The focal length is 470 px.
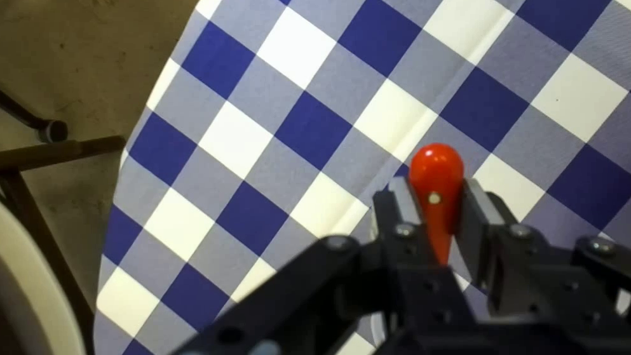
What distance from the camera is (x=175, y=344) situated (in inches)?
15.25

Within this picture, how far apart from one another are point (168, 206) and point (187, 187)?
0.074 feet

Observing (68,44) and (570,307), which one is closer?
(570,307)

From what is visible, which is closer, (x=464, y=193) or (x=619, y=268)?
(x=619, y=268)

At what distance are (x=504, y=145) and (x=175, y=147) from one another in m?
0.240

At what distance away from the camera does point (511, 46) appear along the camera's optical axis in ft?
0.966

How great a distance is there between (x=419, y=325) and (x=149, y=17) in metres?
1.220

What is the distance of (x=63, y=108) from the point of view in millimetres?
1247

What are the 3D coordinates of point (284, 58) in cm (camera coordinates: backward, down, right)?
(-33.2, -8.6, -2.2)

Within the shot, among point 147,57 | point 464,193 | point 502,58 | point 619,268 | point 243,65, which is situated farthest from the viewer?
point 147,57

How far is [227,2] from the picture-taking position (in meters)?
0.336

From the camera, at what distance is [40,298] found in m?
0.779

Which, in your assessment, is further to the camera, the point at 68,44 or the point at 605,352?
the point at 68,44

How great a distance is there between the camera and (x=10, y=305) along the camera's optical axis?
779mm

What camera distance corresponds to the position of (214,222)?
36.4 cm

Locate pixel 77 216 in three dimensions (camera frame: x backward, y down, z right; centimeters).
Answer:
(-132.2, 10.4, -64.5)

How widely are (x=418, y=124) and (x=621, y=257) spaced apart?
0.692 feet

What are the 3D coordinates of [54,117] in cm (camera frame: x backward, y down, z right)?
(-125.8, -15.9, -67.7)

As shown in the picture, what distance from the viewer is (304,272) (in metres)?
0.109

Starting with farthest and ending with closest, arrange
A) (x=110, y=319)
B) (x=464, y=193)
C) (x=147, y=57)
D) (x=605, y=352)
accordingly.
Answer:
(x=147, y=57), (x=110, y=319), (x=464, y=193), (x=605, y=352)

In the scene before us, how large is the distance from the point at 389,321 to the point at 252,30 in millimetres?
267

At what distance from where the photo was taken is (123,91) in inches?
47.26
